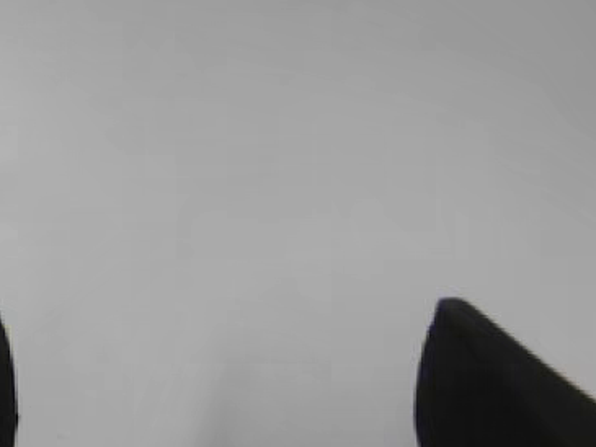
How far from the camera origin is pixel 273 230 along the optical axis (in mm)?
300

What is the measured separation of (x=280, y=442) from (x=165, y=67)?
0.476ft

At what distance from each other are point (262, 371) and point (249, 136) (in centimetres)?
8.8

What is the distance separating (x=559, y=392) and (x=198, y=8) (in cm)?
24.3

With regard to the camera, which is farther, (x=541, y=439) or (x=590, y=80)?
(x=590, y=80)

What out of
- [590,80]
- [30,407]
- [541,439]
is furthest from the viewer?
[590,80]

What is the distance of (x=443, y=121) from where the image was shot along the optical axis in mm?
320

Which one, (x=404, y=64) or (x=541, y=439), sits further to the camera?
(x=404, y=64)

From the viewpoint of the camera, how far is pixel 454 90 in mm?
322

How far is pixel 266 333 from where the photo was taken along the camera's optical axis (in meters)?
0.294

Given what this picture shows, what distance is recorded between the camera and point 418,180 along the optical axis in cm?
31.4

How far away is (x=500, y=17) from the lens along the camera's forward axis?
33.0 cm

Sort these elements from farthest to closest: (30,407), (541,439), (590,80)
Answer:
(590,80), (30,407), (541,439)

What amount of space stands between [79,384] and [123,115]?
99mm

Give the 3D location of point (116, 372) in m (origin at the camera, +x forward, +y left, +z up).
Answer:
(0.281, 0.064, -0.053)

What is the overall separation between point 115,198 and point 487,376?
0.696 feet

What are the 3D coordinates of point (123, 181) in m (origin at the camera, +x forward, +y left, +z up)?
(0.291, 0.064, 0.015)

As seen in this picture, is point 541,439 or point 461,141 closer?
point 541,439

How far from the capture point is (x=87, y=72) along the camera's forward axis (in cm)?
29.4

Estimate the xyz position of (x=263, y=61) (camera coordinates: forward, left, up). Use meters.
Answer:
(0.308, 0.013, 0.063)

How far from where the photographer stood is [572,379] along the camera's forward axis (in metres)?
0.313

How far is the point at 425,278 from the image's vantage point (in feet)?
1.013

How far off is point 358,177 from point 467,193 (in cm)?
4.3
